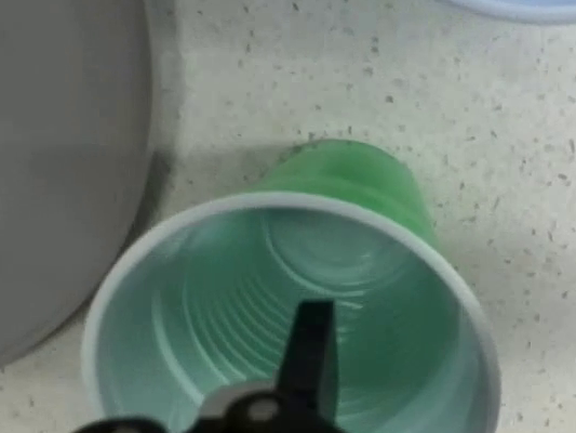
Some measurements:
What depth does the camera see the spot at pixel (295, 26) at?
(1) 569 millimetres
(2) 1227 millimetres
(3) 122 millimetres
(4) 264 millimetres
4
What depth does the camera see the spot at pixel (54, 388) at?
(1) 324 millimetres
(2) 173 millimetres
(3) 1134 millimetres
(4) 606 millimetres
1
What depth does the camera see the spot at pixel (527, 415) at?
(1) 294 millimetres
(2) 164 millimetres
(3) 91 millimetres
1
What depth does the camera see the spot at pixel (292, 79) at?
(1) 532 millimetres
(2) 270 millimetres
2
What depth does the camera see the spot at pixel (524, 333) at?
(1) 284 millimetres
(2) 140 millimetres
1
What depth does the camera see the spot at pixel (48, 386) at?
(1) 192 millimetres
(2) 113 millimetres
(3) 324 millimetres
3
